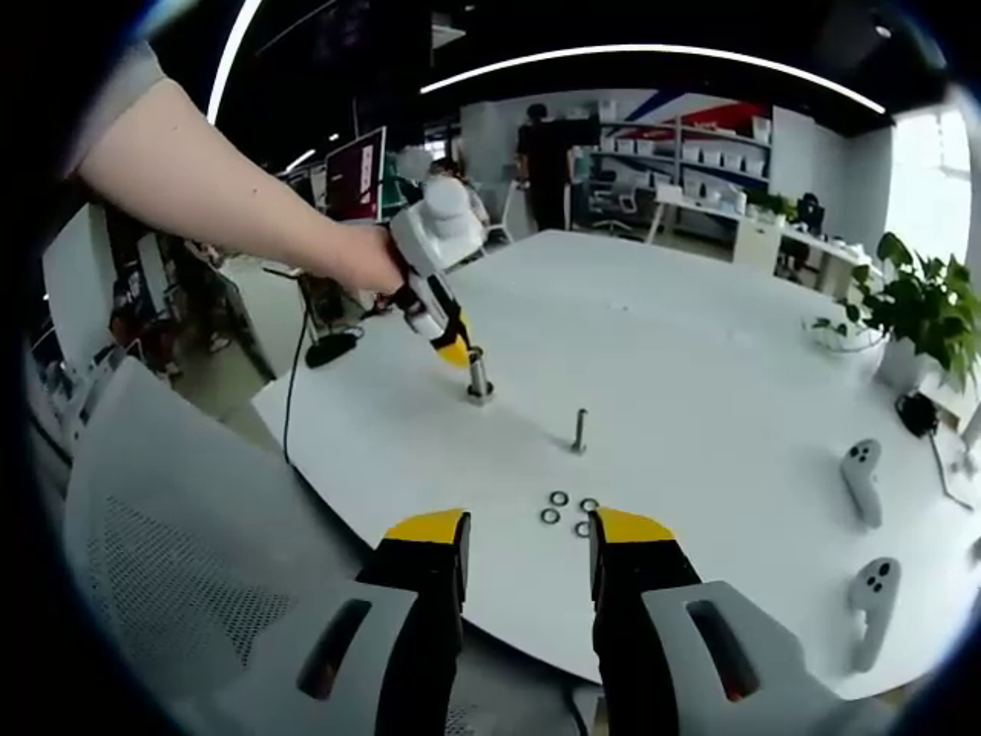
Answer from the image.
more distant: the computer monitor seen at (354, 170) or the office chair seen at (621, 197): The office chair.
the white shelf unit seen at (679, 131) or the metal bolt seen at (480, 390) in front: The metal bolt.
